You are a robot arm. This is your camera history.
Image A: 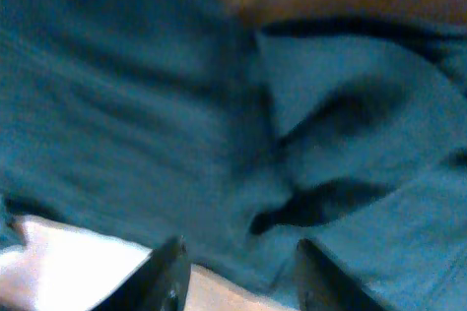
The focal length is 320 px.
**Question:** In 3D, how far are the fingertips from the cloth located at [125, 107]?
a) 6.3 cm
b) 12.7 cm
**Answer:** b) 12.7 cm

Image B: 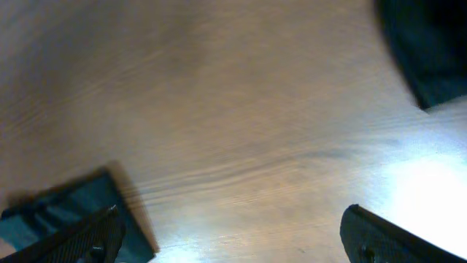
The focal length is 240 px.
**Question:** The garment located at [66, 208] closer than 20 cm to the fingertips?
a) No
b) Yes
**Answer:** a) No

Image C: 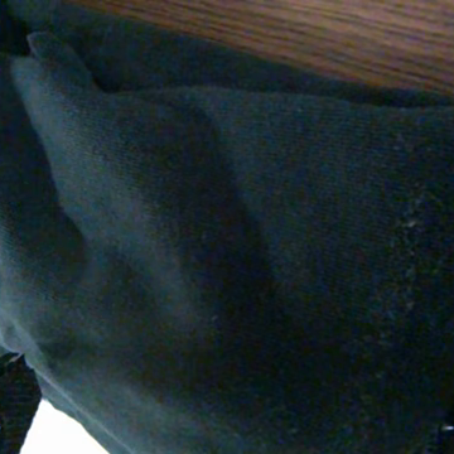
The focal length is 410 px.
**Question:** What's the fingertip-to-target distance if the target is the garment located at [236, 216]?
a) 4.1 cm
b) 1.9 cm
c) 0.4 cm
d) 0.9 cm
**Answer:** a) 4.1 cm

